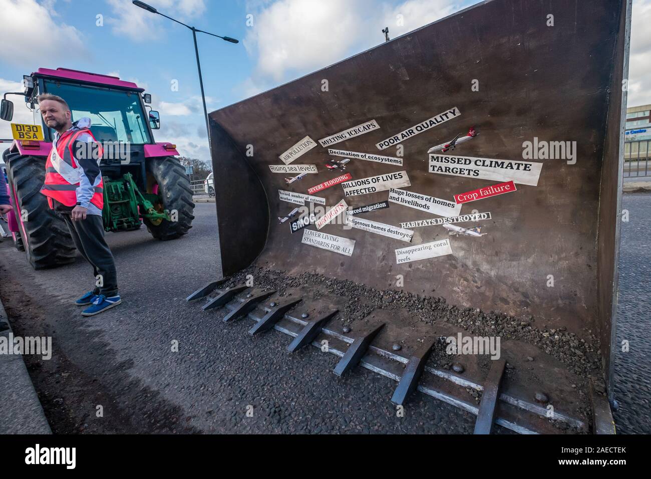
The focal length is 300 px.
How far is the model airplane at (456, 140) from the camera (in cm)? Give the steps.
Edge pixels: (428, 153), (475, 129)
Real size: about 31.4 cm
Size in the image = sqrt((475 - 428)^2 + (153 - 129)^2) = 53 px
Distance from the camera = focal length * real size / size in the image = 300 * 31.4 / 53 = 177.7 cm
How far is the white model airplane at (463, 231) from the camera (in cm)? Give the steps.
Edge pixels: (443, 227), (484, 234)
Real size: about 26.5 cm
Size in the image = sqrt((484 - 443)^2 + (234 - 227)^2) = 42 px
Distance from the camera = focal length * real size / size in the image = 300 * 26.5 / 42 = 189.3 cm
